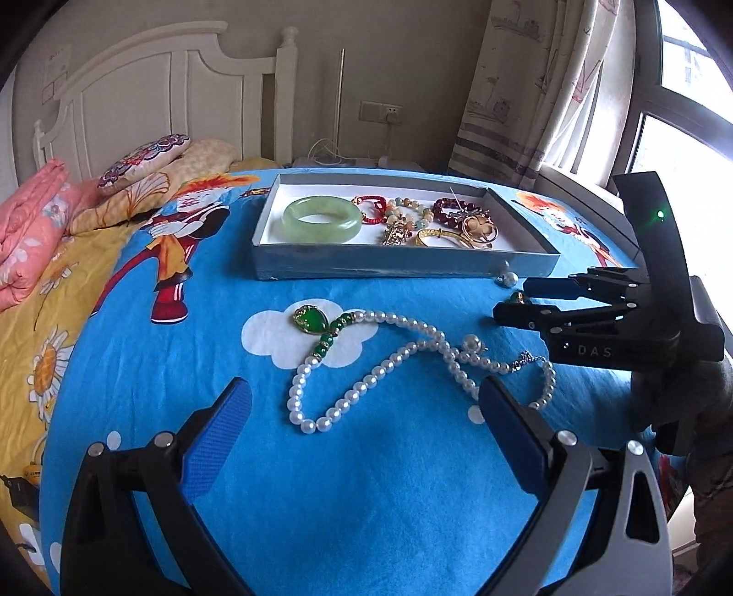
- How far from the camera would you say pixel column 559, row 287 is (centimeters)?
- 20.1 centimeters
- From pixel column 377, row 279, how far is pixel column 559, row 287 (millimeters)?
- 158 millimeters
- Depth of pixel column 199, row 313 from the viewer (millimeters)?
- 179 millimeters
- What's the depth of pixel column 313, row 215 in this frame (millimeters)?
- 289 millimeters
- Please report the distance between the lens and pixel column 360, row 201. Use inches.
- 12.8 inches
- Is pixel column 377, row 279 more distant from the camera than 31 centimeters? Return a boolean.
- false
